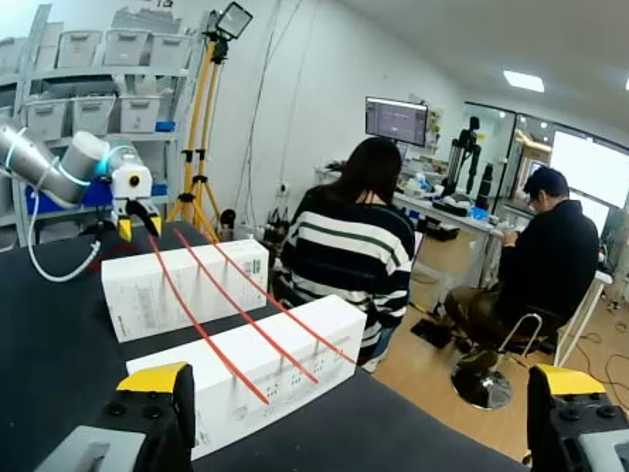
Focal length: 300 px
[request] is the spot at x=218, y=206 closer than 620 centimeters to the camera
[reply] yes
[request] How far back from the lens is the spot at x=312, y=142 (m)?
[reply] approximately 3.121 meters
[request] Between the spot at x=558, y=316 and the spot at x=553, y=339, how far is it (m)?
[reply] approximately 1.177 meters
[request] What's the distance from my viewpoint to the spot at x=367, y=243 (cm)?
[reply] approximately 80.0 centimeters
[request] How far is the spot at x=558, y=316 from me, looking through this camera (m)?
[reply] approximately 0.873 meters
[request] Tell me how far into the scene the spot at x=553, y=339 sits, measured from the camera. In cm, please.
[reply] approximately 161.2 centimeters
